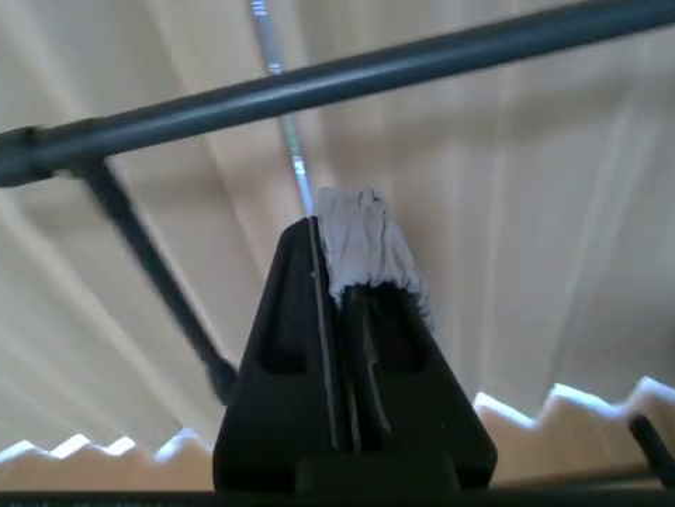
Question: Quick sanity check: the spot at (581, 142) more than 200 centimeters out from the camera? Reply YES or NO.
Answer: NO.

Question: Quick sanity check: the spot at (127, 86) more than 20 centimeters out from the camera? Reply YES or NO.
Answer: YES.

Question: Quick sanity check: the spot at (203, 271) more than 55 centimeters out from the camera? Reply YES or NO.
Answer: YES.

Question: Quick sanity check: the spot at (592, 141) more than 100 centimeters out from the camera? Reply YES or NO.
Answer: NO.

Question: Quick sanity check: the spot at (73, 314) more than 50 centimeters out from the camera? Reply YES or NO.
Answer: YES.

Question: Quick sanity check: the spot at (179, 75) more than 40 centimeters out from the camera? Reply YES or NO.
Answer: YES.

